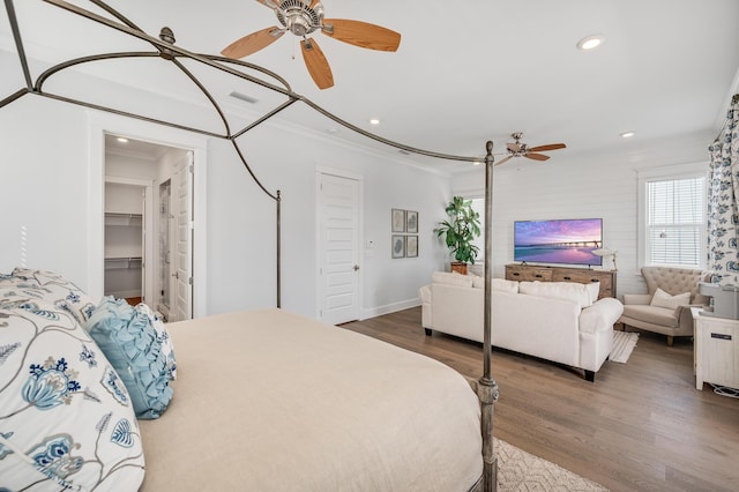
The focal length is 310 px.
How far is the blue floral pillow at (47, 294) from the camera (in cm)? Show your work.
Edge pixels: (0, 284), (95, 305)
True span ≈ 41.3 cm
Span in pixels = √((95 - 0)² + (305 - 284)²) = 97 px
Depth = focal length × true span / span in pixels = 310 × 41.3 / 97 = 132.0 cm
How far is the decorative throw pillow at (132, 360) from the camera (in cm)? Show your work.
Edge pixels: (104, 297), (168, 406)
True span ≈ 40.3 cm
Span in pixels = √((168 - 104)² + (406 - 297)²) = 126 px
Depth = focal length × true span / span in pixels = 310 × 40.3 / 126 = 99.2 cm
